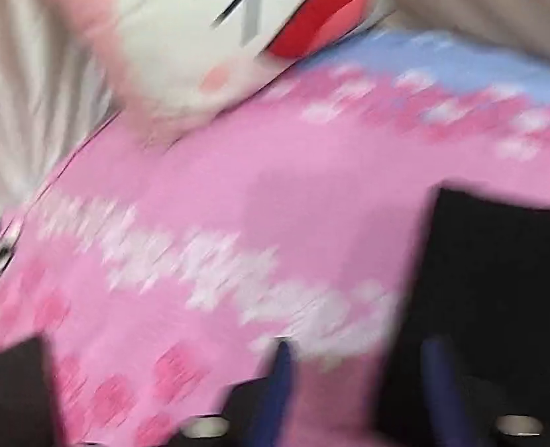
Input: is there a pink flowered bedspread here
Reply YES or NO.
Output: YES.
Input: Depth check: is point [80, 166] in front of point [107, 406] from the camera's point of view? Reply YES or NO.
Output: NO.
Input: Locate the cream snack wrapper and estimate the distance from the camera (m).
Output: No cream snack wrapper in this image.
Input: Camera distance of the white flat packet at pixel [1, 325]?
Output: Can't see any white flat packet.
